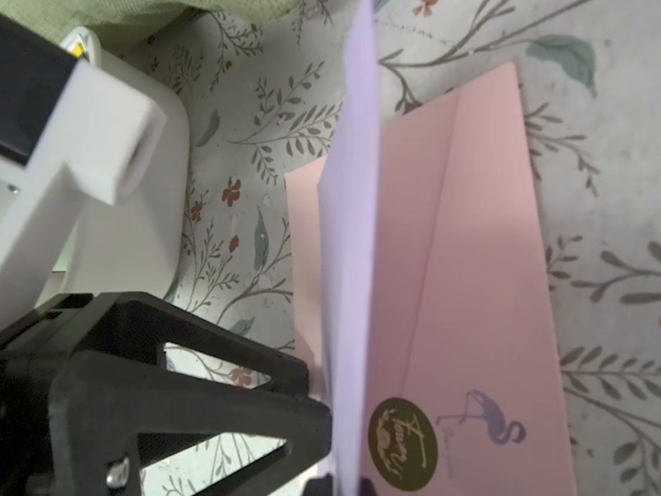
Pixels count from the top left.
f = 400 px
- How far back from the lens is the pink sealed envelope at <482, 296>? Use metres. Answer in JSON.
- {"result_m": 0.132}
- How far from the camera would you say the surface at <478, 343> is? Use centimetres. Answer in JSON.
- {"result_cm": 13.0}
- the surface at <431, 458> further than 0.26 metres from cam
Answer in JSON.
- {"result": false}
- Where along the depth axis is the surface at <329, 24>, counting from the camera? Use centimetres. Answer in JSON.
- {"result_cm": 20.1}
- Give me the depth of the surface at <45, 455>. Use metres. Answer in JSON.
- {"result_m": 0.093}
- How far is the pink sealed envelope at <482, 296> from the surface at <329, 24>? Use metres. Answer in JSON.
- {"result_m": 0.143}
